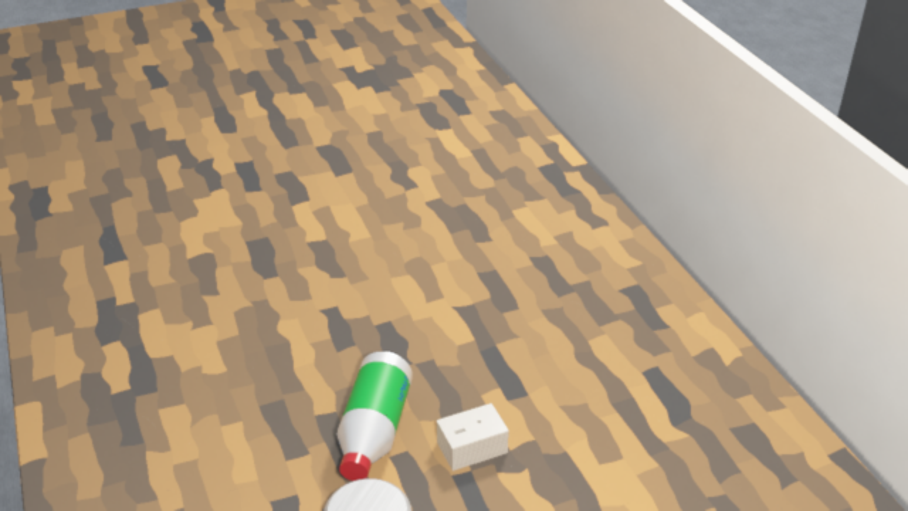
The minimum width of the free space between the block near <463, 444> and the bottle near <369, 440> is 4 cm.
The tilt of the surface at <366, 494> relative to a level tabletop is 0 deg.
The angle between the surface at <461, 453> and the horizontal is 89 deg.
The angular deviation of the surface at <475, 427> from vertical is 89 deg.
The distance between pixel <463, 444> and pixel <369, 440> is 10 cm.
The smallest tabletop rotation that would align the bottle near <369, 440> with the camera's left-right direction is 80 deg.
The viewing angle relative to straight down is 52 deg.
